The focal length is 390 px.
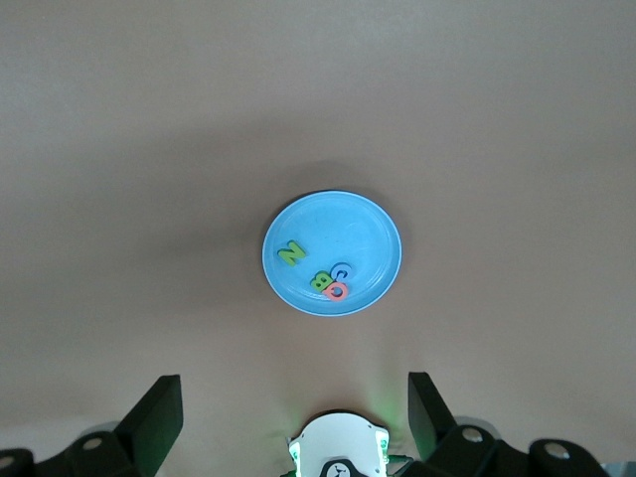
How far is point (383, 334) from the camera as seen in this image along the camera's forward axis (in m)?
0.636

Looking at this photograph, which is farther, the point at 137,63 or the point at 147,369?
the point at 147,369

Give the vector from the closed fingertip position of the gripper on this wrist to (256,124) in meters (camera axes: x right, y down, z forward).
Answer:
(-0.071, -0.209, 0.332)

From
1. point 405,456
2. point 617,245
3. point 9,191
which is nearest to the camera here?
point 9,191

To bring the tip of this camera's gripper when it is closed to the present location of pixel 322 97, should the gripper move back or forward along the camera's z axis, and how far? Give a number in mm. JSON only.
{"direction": "forward", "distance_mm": 322}

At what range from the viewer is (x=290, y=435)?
0.722 metres

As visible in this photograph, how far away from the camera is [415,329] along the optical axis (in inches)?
24.98

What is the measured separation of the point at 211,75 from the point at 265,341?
15.98 inches

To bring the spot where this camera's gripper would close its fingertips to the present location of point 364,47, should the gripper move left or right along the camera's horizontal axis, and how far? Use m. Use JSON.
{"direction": "right", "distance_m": 0.064}

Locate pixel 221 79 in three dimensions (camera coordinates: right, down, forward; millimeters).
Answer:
(-122, -199, 472)

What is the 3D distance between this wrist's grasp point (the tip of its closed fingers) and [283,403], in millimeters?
578

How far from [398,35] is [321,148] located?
164 millimetres

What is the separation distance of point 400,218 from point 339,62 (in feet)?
0.739

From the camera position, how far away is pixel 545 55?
47.5cm

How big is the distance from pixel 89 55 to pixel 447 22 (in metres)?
0.430

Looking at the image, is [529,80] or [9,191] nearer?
[529,80]

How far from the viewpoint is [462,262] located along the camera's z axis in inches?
23.15

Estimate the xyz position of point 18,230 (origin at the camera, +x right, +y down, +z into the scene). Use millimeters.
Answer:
(-428, -14, 540)

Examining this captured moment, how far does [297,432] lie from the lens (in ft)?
2.358

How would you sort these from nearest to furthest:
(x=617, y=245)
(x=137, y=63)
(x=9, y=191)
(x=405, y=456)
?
(x=137, y=63), (x=9, y=191), (x=617, y=245), (x=405, y=456)

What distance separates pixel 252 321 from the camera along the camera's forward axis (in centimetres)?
61.6

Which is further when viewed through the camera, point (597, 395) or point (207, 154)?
point (597, 395)

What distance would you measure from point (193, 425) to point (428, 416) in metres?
0.704

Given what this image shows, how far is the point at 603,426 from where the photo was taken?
74.5 centimetres

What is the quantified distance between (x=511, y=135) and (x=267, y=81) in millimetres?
328

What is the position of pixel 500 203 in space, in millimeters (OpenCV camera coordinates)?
(259, -53, 551)

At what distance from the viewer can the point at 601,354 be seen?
670 mm
